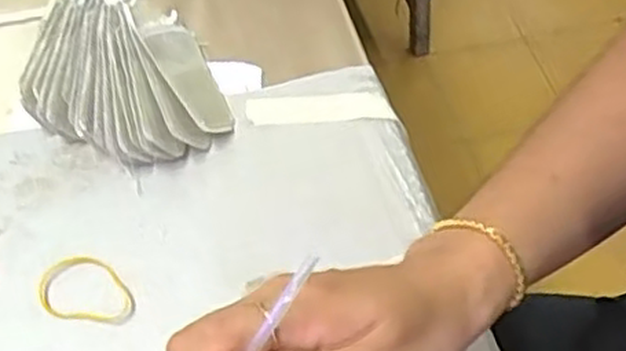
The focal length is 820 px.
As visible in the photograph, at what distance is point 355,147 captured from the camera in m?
0.48

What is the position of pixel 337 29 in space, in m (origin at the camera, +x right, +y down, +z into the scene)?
(0.016, -0.094, 0.533)

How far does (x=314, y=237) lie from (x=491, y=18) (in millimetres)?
1223

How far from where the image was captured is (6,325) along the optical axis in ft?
1.36

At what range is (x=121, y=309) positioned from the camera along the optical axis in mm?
419

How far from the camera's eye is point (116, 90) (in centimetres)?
46.5

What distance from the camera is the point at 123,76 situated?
1.533ft

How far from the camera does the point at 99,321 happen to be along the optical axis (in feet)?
1.36

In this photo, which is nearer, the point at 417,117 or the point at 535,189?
the point at 535,189

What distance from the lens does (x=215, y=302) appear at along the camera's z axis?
0.43 metres

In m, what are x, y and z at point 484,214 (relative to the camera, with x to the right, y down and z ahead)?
(0.077, 0.017, 0.368)

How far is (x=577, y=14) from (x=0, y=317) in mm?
1428

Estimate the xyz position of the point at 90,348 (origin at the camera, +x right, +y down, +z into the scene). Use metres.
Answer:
(-0.111, 0.086, 0.406)

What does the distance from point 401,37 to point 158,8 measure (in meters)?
1.00

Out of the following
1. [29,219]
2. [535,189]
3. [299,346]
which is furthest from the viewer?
[29,219]

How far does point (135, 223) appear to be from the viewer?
45.1 centimetres

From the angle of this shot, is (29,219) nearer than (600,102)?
No

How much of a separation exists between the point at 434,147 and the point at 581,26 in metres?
0.45

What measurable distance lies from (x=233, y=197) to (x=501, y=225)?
16.4cm

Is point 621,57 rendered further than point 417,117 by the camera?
No

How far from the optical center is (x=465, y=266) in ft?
1.12

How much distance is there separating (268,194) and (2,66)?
0.20 meters

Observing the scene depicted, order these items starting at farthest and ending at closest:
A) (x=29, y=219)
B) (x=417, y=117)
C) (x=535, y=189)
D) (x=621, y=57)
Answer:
1. (x=417, y=117)
2. (x=29, y=219)
3. (x=621, y=57)
4. (x=535, y=189)
